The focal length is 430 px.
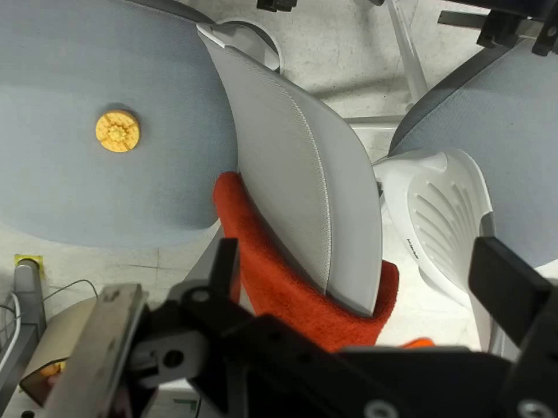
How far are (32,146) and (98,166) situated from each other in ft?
0.366

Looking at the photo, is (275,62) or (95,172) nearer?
(95,172)

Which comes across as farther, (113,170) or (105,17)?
(113,170)

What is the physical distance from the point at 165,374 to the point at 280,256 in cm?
36.8

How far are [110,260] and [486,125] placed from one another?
1197mm

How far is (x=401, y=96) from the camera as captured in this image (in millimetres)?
1244

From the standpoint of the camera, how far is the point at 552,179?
0.800 meters

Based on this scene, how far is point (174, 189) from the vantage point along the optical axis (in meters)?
0.819

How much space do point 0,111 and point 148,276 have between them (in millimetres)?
863

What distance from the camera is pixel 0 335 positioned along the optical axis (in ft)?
4.718

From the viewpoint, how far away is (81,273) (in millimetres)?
1442

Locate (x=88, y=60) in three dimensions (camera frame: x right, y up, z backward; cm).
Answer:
(-31.0, 24.3, -69.7)

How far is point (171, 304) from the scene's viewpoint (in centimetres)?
11.3

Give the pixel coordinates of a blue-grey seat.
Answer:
(84,197)

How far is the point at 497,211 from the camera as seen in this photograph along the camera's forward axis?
32.72 inches

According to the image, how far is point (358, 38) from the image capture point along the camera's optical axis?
1163 millimetres

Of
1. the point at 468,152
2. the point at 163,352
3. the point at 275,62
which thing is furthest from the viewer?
the point at 275,62

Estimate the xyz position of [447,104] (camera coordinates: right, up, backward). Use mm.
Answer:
(290, 181, -732)
